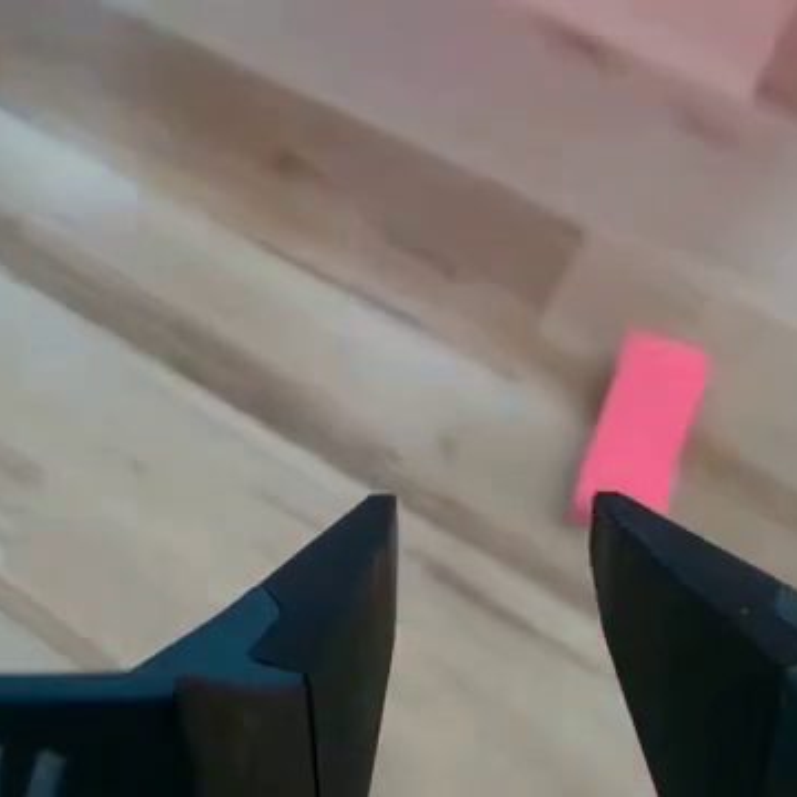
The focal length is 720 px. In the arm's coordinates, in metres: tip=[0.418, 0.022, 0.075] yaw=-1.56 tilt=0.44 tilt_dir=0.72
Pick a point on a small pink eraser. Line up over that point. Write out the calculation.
Small pink eraser: pixel (658, 379)
Where the gripper would land: (564, 465)
Offset right in the picture ≈ 0.023 m
Offset up in the picture ≈ 0.022 m
Picture right, in the arm's axes = (cos(yaw), sin(yaw)) = (cos(-1.56), sin(-1.56)) = (0.011, -1.000)
Picture up, in the arm's axes = (-sin(yaw), cos(yaw)) = (1.000, 0.011)
Move = offset right × picture right + offset up × picture up = 0.023 × (0.011, -1.000) + 0.022 × (1.000, 0.011) = (0.022, -0.023) m
Goal = tip + move = (0.418, 0.022) + (0.022, -0.023) = (0.440, -0.001) m
Length of the move = √(0.022² + (-0.023)²) = 0.032 m
Already lined up (within 0.02 m)? 0.032 ≥ 0.02, so no
